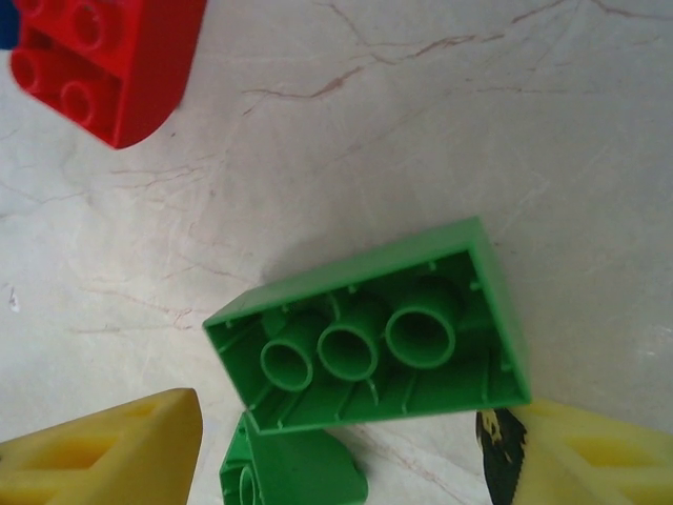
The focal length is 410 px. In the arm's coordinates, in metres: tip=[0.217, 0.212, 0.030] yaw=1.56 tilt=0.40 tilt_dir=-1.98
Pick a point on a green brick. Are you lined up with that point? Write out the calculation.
Green brick: at (398, 330)
Spot straight below the gripper: (338, 409)
Offset right in the image ≈ 0.013 m
Offset up in the image ≈ 0.022 m
Image right, in the arm's axes = (cos(yaw), sin(yaw)) = (cos(1.56), sin(1.56)) = (0.011, 1.000)
Image up, in the arm's axes = (-sin(yaw), cos(yaw)) = (-1.000, 0.011)
Move = offset right × image right + offset up × image up = 0.013 × (0.011, 1.000) + 0.022 × (-1.000, 0.011) = (-0.022, 0.013) m
New position = tip + move = (0.217, 0.212) + (-0.022, 0.013) = (0.195, 0.225) m
Length of the move = √((-0.022)² + 0.013²) = 0.026 m
Lined up (within 0.02 m)? 0.026 ≥ 0.02, so no
